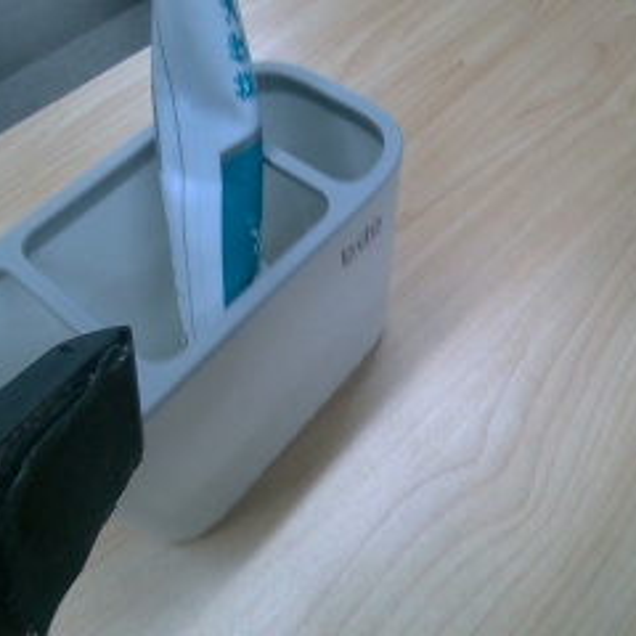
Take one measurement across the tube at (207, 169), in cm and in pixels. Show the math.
Real span ≈ 3.0 cm
Edges: (163, 172), (261, 166)
Apparent span = √((261 - 163)² + (172 - 166)²) = 98 px
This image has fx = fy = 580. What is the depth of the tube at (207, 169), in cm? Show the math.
Distance from the camera = focal length × real span / apparent span = 580 × 3.0 / 98 = 17.8 cm
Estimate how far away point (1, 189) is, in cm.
34.0
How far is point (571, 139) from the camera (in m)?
0.334
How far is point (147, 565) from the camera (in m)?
0.227
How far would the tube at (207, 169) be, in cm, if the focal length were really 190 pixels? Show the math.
Distance from the camera = focal length × real span / apparent span = 190 × 3.0 / 98 = 5.8 cm
